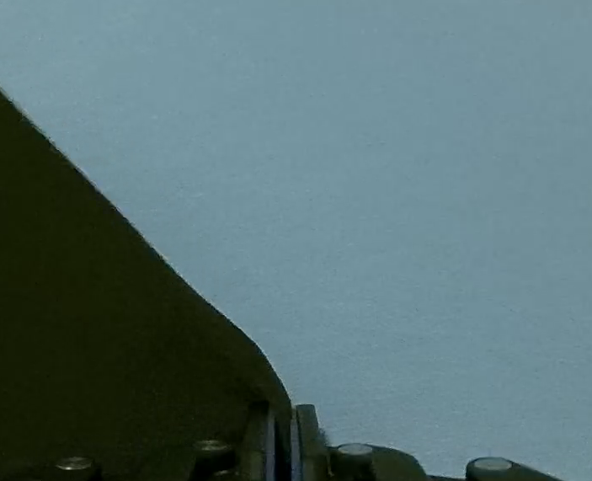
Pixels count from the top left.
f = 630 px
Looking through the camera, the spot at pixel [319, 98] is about 23.6 centimeters away.
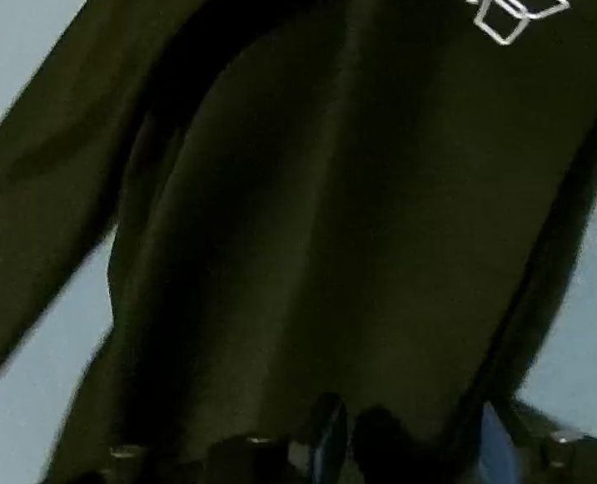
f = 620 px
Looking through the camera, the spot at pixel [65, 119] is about 36.7 centimeters away.
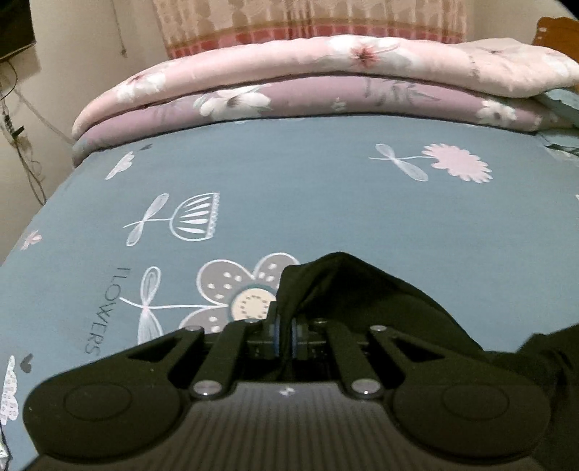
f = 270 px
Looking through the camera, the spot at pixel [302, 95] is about 61.3 centimeters away.
